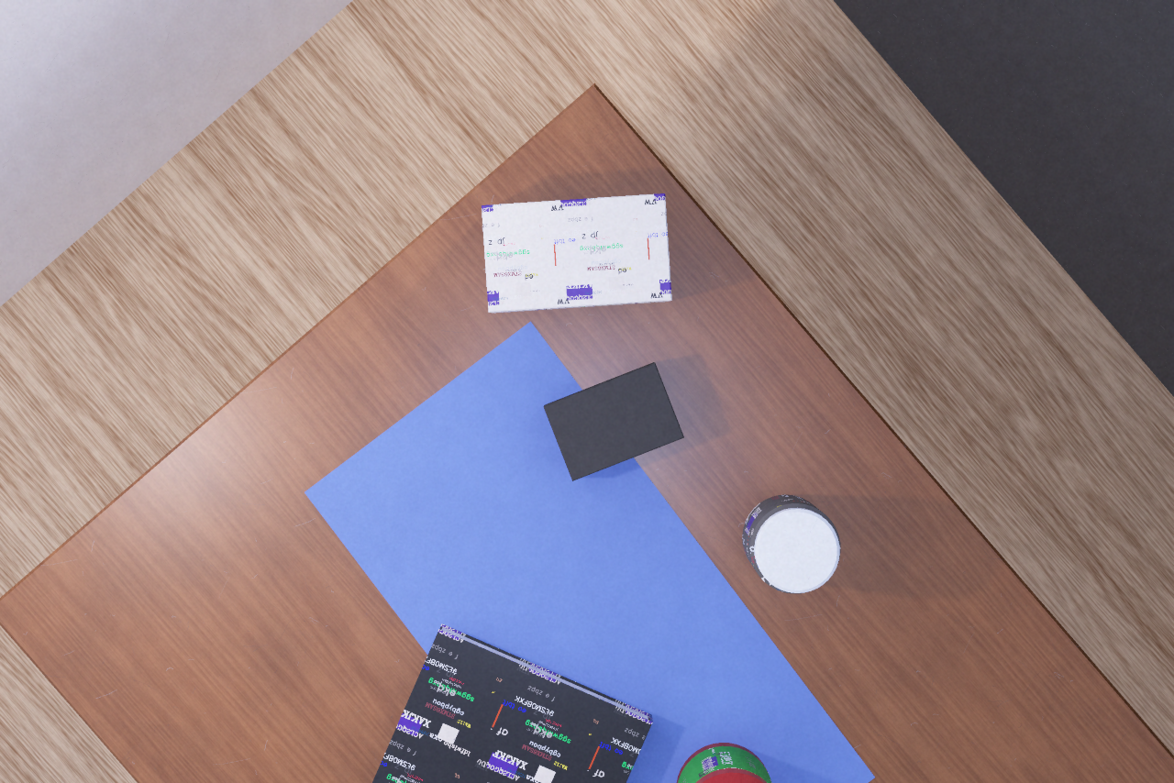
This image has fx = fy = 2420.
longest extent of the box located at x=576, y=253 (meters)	0.12
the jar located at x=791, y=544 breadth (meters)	0.06
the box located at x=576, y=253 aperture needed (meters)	0.07
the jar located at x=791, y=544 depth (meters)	1.60
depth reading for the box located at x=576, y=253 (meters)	1.63
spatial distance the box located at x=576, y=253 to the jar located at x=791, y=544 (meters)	0.24
